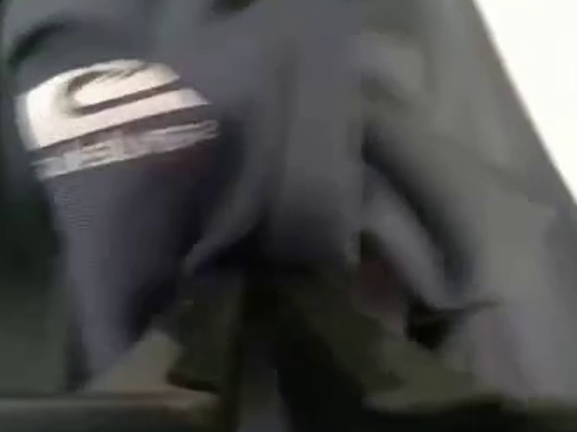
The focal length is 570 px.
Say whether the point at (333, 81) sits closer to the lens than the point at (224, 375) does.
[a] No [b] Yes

a

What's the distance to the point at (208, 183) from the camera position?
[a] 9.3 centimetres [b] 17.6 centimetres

a

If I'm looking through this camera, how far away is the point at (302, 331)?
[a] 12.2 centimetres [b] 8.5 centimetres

b

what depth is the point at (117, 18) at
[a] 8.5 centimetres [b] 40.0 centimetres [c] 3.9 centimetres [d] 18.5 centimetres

a

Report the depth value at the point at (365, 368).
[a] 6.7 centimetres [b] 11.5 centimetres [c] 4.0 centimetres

a

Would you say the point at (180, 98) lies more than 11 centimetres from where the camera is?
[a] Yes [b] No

b

